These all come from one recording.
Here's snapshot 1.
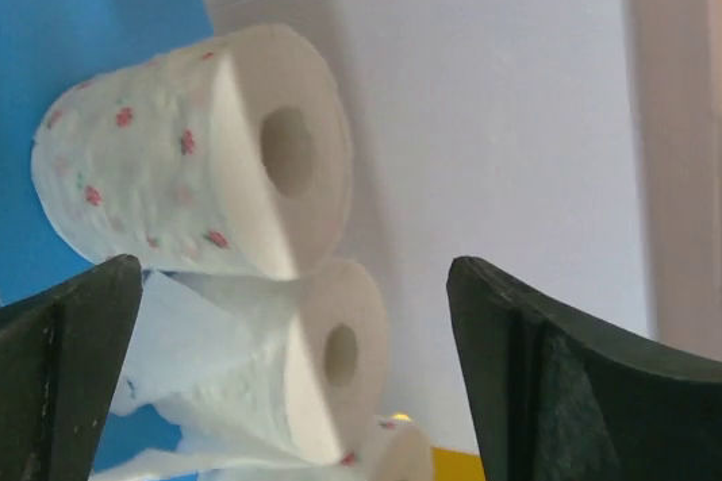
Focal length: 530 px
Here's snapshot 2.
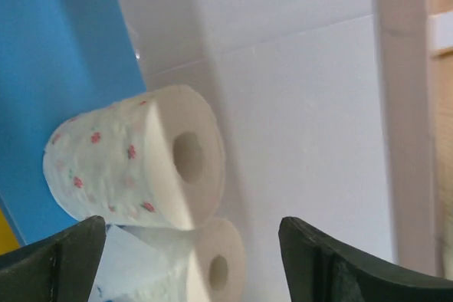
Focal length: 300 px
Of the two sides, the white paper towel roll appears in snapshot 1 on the left.
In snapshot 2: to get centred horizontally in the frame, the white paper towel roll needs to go right.
